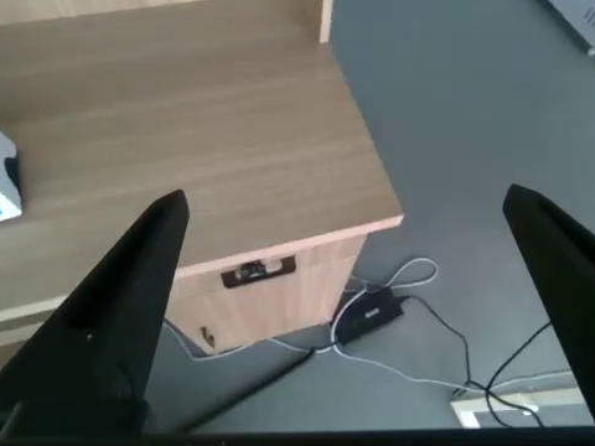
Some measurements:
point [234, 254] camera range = 19 inches
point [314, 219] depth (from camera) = 20 inches
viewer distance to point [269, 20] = 26 inches
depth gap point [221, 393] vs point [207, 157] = 22 inches
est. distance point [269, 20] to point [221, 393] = 36 inches
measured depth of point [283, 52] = 25 inches
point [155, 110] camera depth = 22 inches
